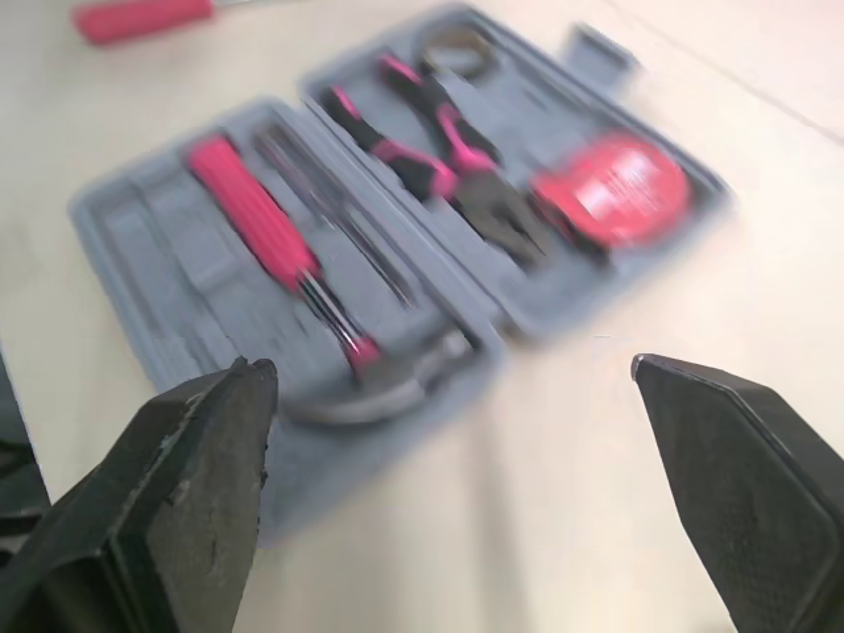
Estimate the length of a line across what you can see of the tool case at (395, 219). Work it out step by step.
True size ≈ 28.8 cm
Opposite edges: (153, 384), (632, 58)
Apparent size = sqrt((632 - 153)^2 + (384 - 58)^2) = 579 px
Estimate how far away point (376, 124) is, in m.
0.272
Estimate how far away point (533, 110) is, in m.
0.279
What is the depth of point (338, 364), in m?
0.208
